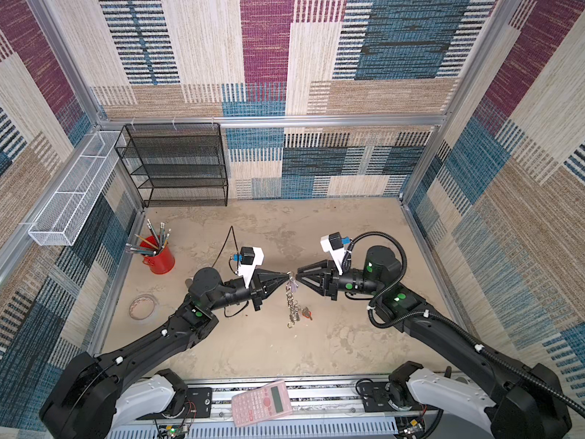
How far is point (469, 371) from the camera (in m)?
0.471
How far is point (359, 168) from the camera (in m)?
1.158
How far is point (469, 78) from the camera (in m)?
0.843
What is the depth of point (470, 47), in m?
0.806
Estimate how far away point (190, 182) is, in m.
1.184
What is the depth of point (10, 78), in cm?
62.7
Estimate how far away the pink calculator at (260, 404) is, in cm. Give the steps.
Real span ≈ 15.0 cm
Opposite edges: (232, 413), (287, 396)
Apparent span = √((287 − 232)² + (413 − 396)²) = 58 px
Focal length ≈ 280 px
Distance from the camera = focal length × real span / apparent span = 280 × 15.0 / 58 = 72.4 cm
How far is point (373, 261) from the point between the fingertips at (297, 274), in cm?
19.1
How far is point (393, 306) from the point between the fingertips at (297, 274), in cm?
22.5
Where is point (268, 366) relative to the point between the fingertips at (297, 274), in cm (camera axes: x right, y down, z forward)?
-6.9, 28.8, 11.7
